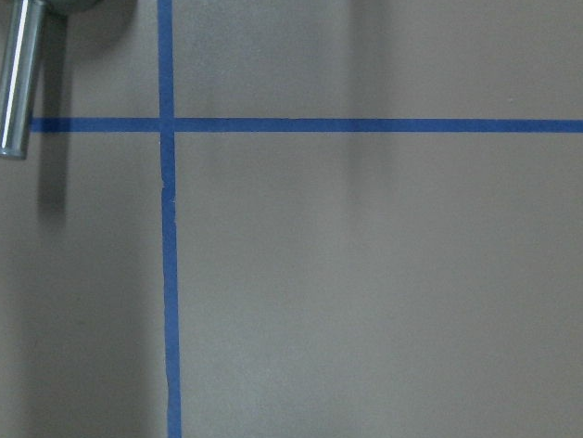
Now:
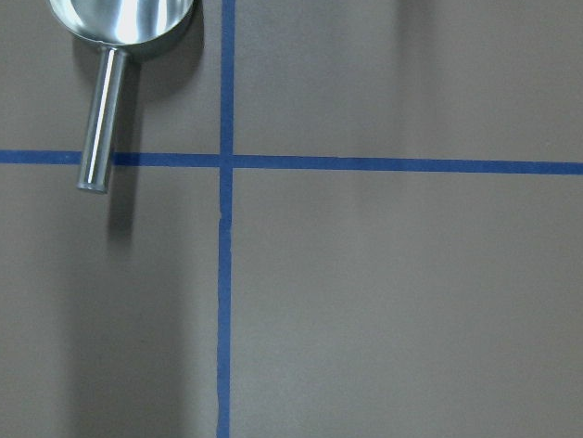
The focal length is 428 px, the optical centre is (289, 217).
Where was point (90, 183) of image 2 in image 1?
[4, 147]
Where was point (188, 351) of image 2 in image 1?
[133, 332]
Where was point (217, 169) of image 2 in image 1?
[157, 134]
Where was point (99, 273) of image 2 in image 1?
[31, 251]
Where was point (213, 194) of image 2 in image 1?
[154, 161]
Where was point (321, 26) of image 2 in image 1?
out of view
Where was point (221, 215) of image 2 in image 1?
[164, 184]
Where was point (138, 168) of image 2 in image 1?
[69, 134]
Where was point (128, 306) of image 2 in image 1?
[64, 286]
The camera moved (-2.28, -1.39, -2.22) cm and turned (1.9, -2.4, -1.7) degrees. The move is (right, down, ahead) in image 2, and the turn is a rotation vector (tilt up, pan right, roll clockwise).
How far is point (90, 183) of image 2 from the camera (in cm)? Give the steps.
In image 1: (4, 147)
Lens distortion: small
Without the rotation = (4, 147) rotated by (-1.9, 2.4, 1.7) degrees = (32, 155)
Shift in x = 32 - 90 = -58 px
Pixels from centre = 32 - 289 = -257 px
Depth = (focal length * move right - pixels from centre * move ahead) / shift = (428 * (-2.28) - (-257) * (-2.22)) / (-58) = (-975.84 - 570.54) / (-58) = -1546.38 / (-58) = 26.7 cm
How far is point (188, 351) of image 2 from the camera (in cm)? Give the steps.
In image 1: (133, 332)
Lens distortion: small
Without the rotation = (133, 332) rotated by (-1.9, 2.4, 1.7) degrees = (148, 341)
Shift in x = 148 - 188 = -40 px
Pixels from centre = 148 - 289 = -141 px
Depth = (focal length * move right - pixels from centre * move ahead) / shift = (428 * (-2.28) - (-141) * (-2.22)) / (-40) = (-975.84 - 313.02) / (-40) = -1288.86 / (-40) = 32.2 cm
